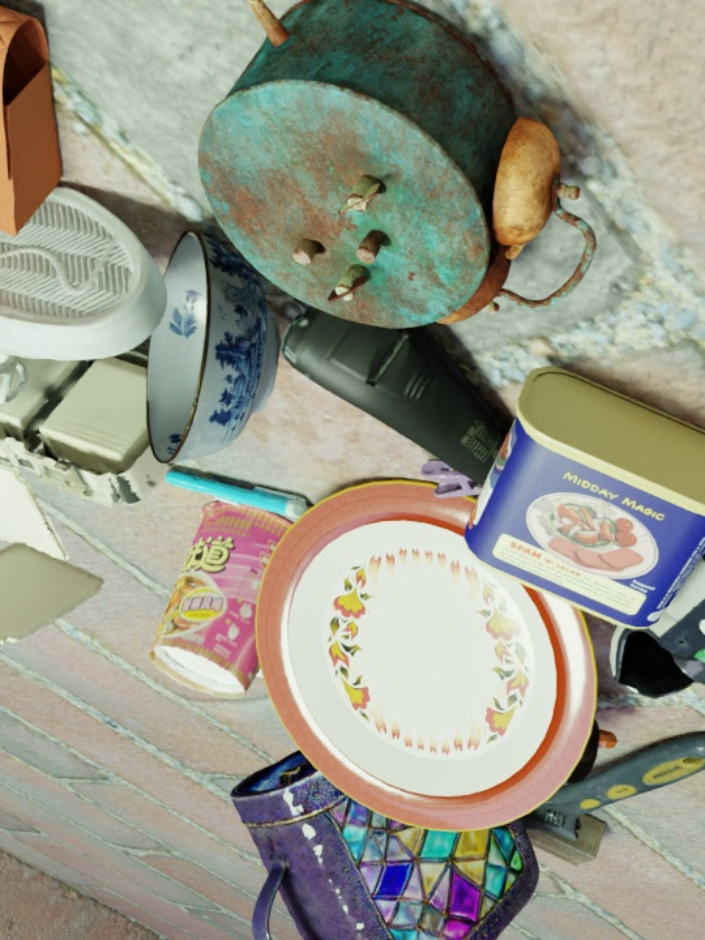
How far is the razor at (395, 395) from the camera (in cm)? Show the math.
Edges: (296, 317), (499, 447)
Physical size parallel to the image plane ≈ 12.2 cm
Apparent size = √((499 − 296)² + (447 − 317)²) = 241 px
Focal length ≈ 1200 px
Distance = focal length × physical size ÷ apparent size = 1200 × 12.2 ÷ 241 = 60.7 cm
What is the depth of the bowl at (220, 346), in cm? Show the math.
Edges: (211, 236), (167, 463)
Physical size parallel to the image plane ≈ 11.3 cm
Apparent size = √((211 − 167)² + (463 − 236)²) = 231 px
Distance = focal length × physical size ÷ apparent size = 1200 × 11.3 ÷ 231 = 58.7 cm
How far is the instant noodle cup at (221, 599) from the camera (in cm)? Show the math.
Edges: (247, 506), (196, 691)
Physical size parallel to the image plane ≈ 13.2 cm
Apparent size = √((247 − 196)² + (691 − 506)²) = 192 px
Distance = focal length × physical size ÷ apparent size = 1200 × 13.2 ÷ 192 = 82.5 cm
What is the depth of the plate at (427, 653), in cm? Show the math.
Edges: (429, 483), (429, 829)
Physical size parallel to the image plane ≈ 21.5 cm
Apparent size = 829 − 483 = 346 px
Distance = focal length × physical size ÷ apparent size = 1200 × 21.5 ÷ 346 = 74.6 cm
